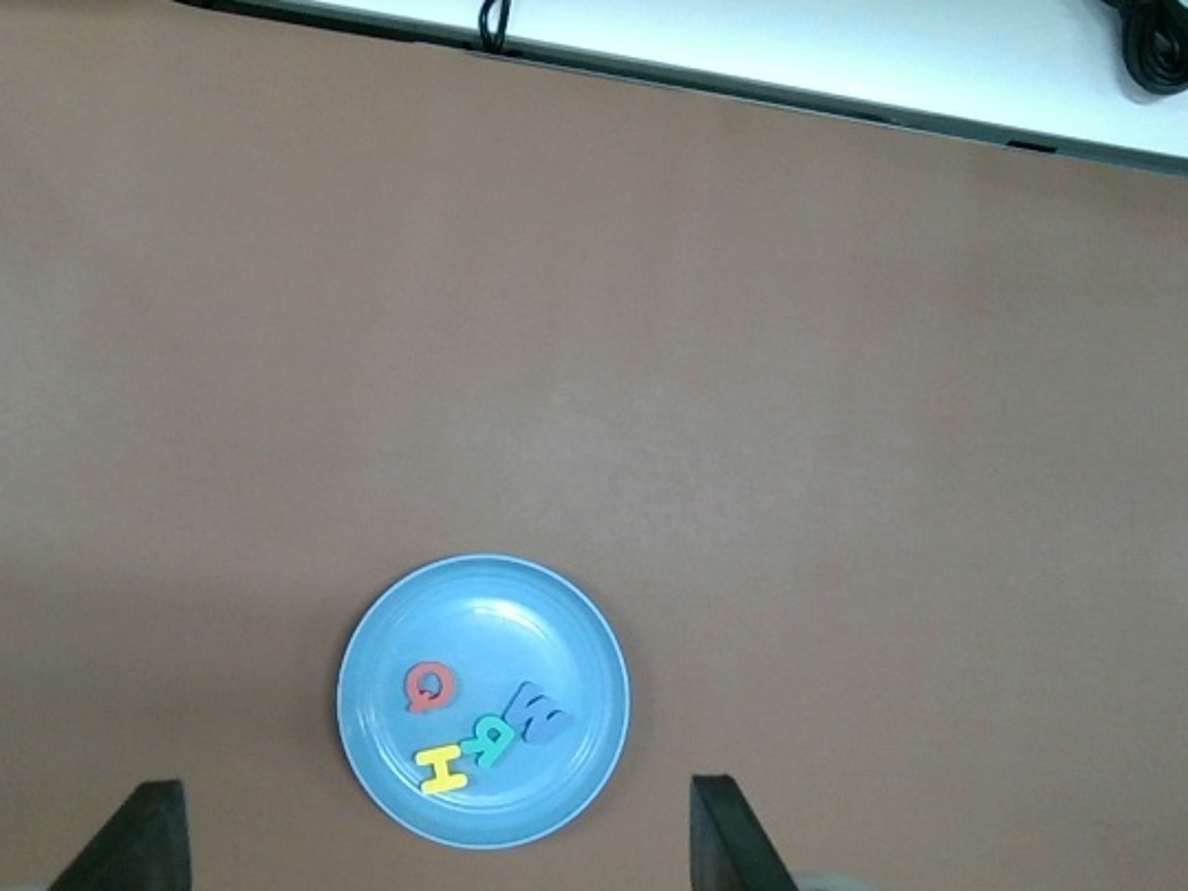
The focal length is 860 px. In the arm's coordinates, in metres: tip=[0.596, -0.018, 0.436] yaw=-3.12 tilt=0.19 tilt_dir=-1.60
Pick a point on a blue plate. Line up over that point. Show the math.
Blue plate: pixel (483, 678)
Where the gripper would land: (471, 607)
Error right in the image ≈ 0.008 m
Error up in the image ≈ -0.049 m
Image right, in the arm's axes = (cos(yaw), sin(yaw)) = (cos(-3.12), sin(-3.12)) = (-1.000, -0.022)
Image up, in the arm's axes = (-sin(yaw), cos(yaw)) = (0.022, -1.000)
Move = error right × image right + error up × image up = 0.008 × (-1.000, -0.022) + (-0.049) × (0.022, -1.000) = (-0.009, 0.049) m
Target = tip + move = (0.596, -0.018) + (-0.009, 0.049) = (0.587, 0.031) m
Length of the move = √((-0.009)² + 0.049²) = 0.050 m
Lined up before moving (within 0.02 m)? 0.050 ≥ 0.02, so no
